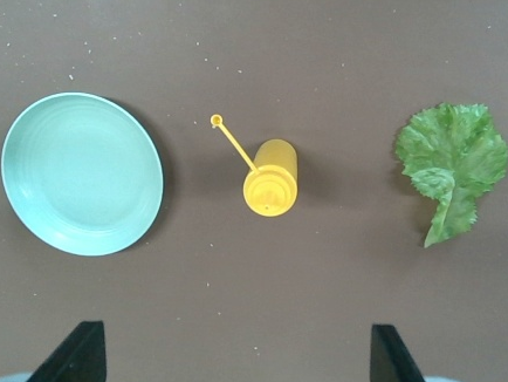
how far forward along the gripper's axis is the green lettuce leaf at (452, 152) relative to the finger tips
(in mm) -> 351
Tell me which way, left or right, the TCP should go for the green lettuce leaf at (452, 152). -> right
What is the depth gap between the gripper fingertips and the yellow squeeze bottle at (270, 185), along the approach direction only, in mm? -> 228
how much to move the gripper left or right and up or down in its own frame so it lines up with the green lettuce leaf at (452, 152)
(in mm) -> 218 right, 38 up
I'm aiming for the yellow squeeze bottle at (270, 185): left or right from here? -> right
